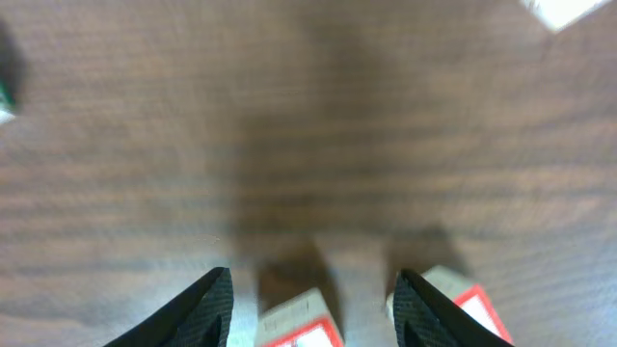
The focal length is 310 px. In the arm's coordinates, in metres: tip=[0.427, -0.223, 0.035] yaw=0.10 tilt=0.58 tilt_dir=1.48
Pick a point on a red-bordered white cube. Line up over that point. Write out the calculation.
Red-bordered white cube: at (296, 326)
Spot straight below the gripper: (297, 260)
Error right in the image ≈ -0.003 m
Error up in the image ≈ -0.019 m
Image right, in the arm's axes = (cos(yaw), sin(yaw)) = (cos(0.10), sin(0.10)) = (0.995, 0.100)
Image up, in the arm's axes = (-sin(yaw), cos(yaw)) = (-0.100, 0.995)
Move = error right · image right + error up · image up = -0.003 · (0.995, 0.100) + (-0.019) · (-0.100, 0.995) = (-0.001, -0.019) m
Goal = tip + move = (0.427, -0.223) + (-0.001, -0.019) = (0.426, -0.242) m
Length of the move = √((-0.001)² + (-0.019)²) = 0.019 m
Lined up before the move (within 0.02 m)? 0.019 < 0.02, so yes
